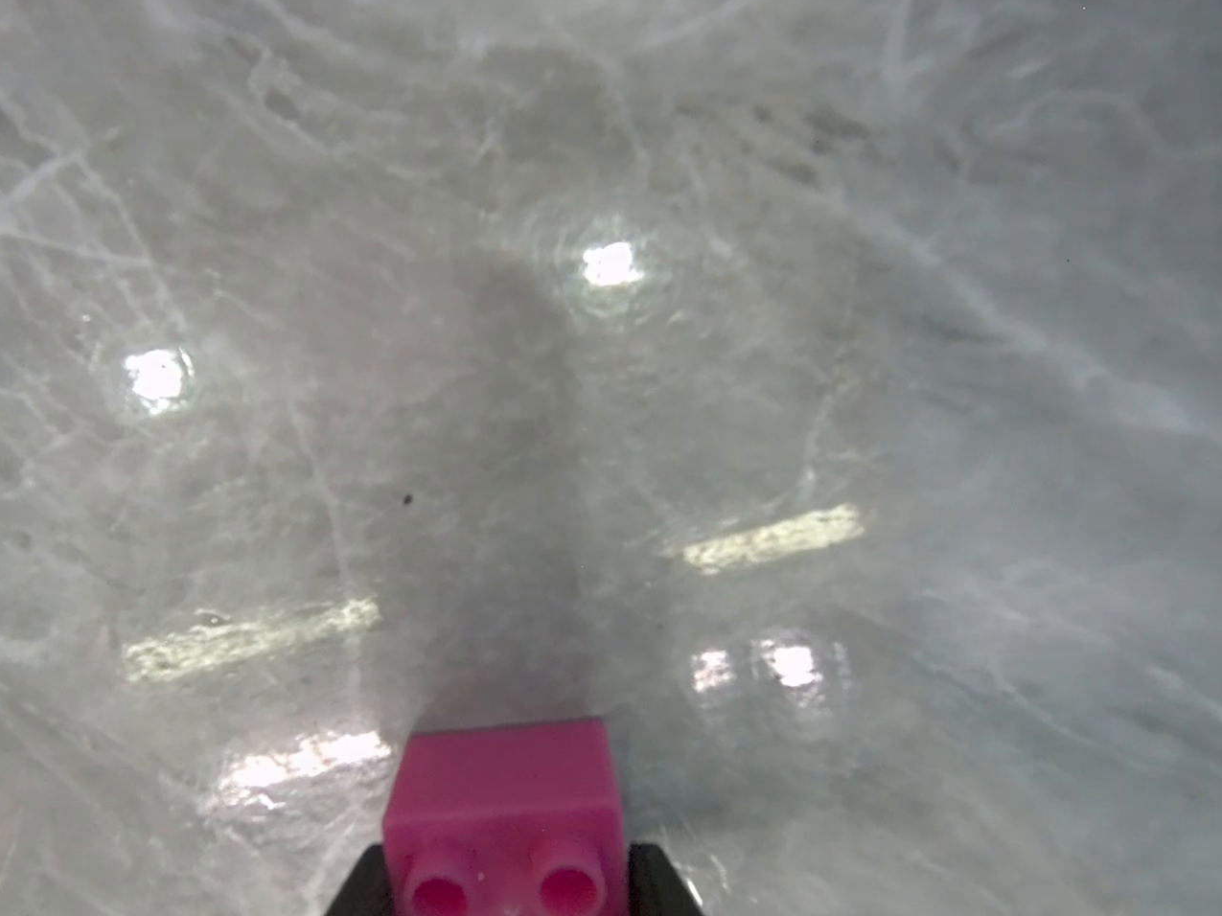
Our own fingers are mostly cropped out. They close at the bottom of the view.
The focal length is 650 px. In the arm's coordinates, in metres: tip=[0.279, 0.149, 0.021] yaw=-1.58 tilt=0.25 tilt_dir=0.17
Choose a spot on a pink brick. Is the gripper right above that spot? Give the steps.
Pink brick: pixel (501, 777)
Spot straight below the gripper: (519, 879)
Error right in the picture ≈ -0.002 m
Error up in the picture ≈ 0.017 m
Picture right, in the arm's axes = (cos(yaw), sin(yaw)) = (cos(-1.58), sin(-1.58)) = (-0.009, -1.000)
Picture up, in the arm's axes = (-sin(yaw), cos(yaw)) = (1.000, -0.009)
Move = error right × picture right + error up × picture up = -0.002 × (-0.009, -1.000) + 0.017 × (1.000, -0.009) = (0.017, 0.002) m
Target = tip + move = (0.279, 0.149) + (0.017, 0.002) = (0.296, 0.151) m
Length of the move = √(0.017² + 0.002²) = 0.017 m
Lined up (within 0.02 m)? 0.017 < 0.02, so yes
